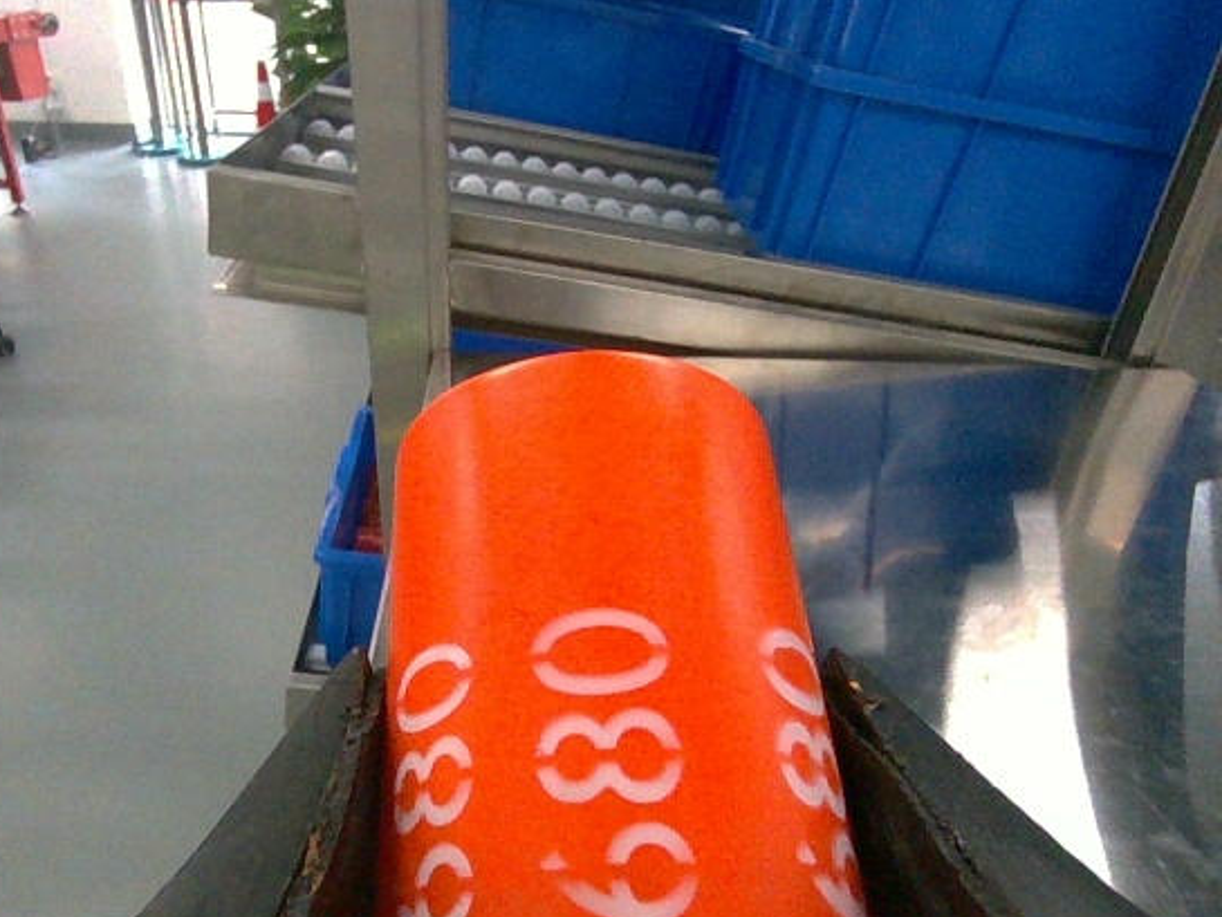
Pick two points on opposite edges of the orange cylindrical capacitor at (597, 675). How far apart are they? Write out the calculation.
Real span ≈ 4.0 cm
Edges: (386, 675), (817, 675)
Span in pixels = 817 - 386 = 431 px
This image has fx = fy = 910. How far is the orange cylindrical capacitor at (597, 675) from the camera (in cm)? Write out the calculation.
Distance from the camera = focal length * real span / span in pixels = 910 * 4.0 / 431 = 8.4 cm
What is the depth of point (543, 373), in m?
0.10
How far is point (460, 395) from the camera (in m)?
0.10
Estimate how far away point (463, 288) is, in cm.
72.0
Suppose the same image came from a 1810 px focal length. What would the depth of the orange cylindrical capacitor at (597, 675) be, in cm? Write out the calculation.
Distance from the camera = focal length * real span / span in pixels = 1810 * 4.0 / 431 = 16.8 cm
